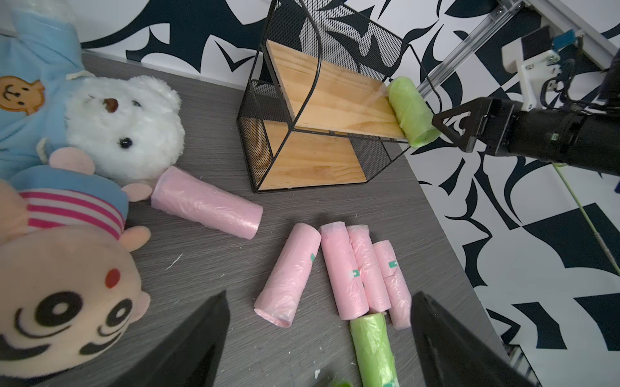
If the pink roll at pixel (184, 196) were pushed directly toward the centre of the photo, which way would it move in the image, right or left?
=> Right.
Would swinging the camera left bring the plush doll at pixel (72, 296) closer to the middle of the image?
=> Yes.
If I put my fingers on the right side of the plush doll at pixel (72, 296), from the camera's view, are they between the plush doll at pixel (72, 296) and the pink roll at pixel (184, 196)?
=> Yes.
